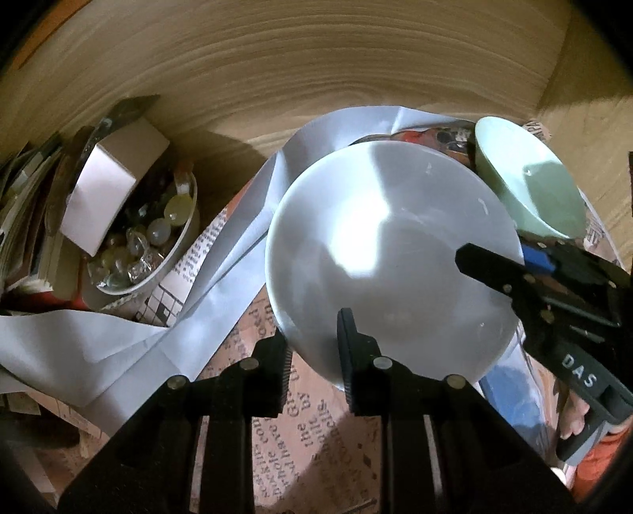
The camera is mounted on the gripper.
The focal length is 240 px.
What is the distance between the camera and the spot at 325,208?
1. 3 inches 2. 5 inches

2

Identify whichever of the spot at 419,112 and the spot at 377,69 lies farther from the camera.
1. the spot at 419,112 2. the spot at 377,69

1

How far apart, point to point, are the spot at 464,214 and the spot at 377,69?
1. 5 inches 2. 10 inches

1

Let me check the distance from the spot at 404,138 to the spot at 219,128.
1. 15 inches 2. 25 inches 3. 10 inches 4. 6 inches

4

